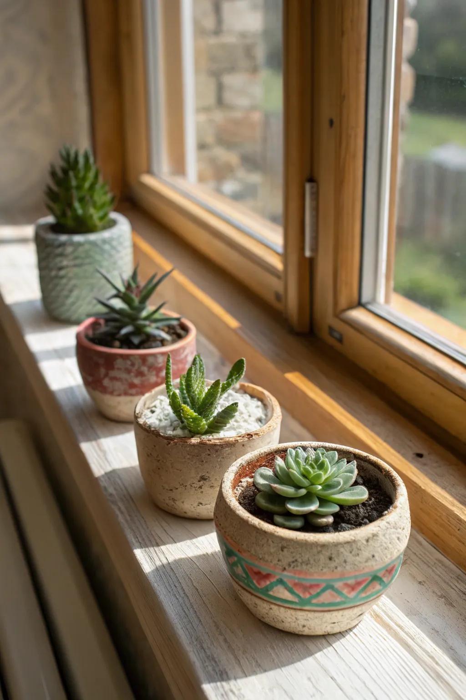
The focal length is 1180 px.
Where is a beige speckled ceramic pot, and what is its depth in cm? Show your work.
Pixel: (311, 558)
Edges: (223, 556), (402, 553)
Span in pixels = √((402 - 223)² + (556 - 553)²) = 179 px
True span ≈ 10.4 cm
Depth = focal length · true span / span in pixels = 1180 · 10.4 / 179 = 68.6 cm
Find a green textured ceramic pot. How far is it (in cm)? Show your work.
Pixel: (80, 266)
Edges: (44, 305), (126, 218)
Span in pixels = √((126 - 44)² + (305 - 218)²) = 120 px
True span ≈ 11.2 cm
Depth = focal length · true span / span in pixels = 1180 · 11.2 / 120 = 110.1 cm
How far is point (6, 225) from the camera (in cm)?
147.7
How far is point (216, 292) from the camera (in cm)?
115.0
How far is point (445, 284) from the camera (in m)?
0.867
